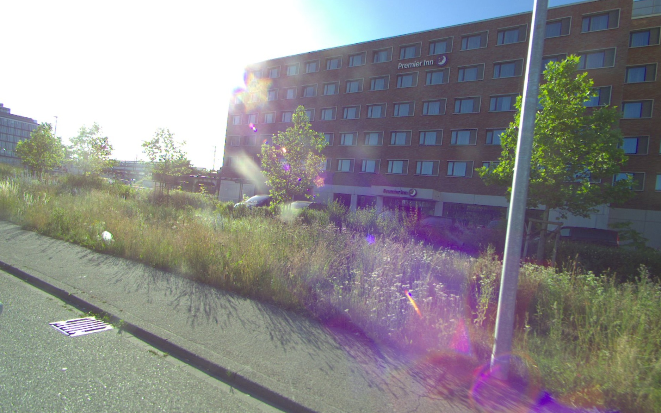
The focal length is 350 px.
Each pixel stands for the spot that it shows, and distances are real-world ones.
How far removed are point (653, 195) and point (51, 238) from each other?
3992 centimetres

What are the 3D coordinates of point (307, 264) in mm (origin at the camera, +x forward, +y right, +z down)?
(5828, -394, 937)

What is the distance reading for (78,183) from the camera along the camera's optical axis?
24699 millimetres

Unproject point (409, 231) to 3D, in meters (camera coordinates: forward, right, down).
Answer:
(12.63, 2.87, 0.87)

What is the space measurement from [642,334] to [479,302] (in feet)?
7.77

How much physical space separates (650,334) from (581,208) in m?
7.53

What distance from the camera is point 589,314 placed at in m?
4.88

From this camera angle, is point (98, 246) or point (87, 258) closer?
point (87, 258)

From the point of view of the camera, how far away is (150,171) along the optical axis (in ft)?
69.3

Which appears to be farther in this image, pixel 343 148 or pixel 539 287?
pixel 343 148

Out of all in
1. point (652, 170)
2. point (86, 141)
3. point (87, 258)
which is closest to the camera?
point (87, 258)

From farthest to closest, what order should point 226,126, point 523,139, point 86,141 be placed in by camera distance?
point 226,126 > point 86,141 > point 523,139

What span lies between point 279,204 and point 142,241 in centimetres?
1055

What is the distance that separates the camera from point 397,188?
34730 mm

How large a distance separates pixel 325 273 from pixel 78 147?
1098 inches

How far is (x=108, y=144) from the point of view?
27.0 metres

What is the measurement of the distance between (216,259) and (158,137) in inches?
682

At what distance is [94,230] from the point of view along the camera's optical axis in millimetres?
8649

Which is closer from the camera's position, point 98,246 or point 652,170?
point 98,246

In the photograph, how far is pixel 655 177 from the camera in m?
29.4

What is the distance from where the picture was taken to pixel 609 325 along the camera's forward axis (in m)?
4.56

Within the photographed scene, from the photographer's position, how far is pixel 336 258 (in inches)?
266

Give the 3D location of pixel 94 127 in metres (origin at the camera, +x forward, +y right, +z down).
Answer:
(26.67, -18.00, -5.82)
